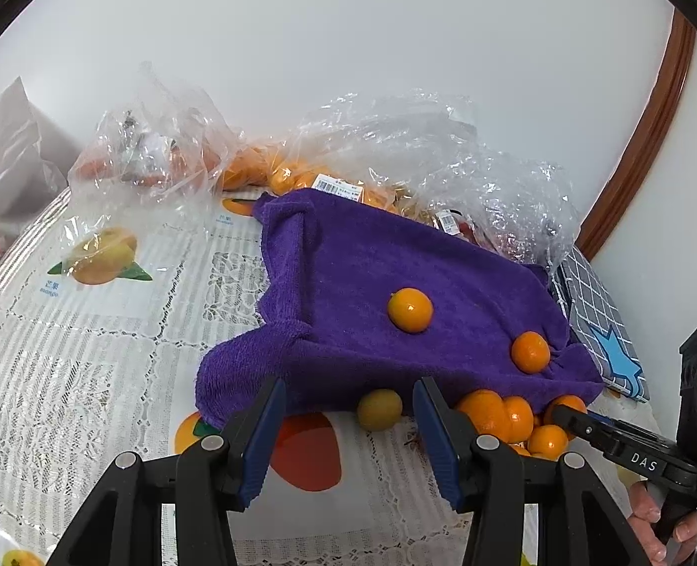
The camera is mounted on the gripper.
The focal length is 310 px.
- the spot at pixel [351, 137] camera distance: 378 millimetres
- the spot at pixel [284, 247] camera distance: 215 millimetres
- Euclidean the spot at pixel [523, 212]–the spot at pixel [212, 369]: 451 millimetres
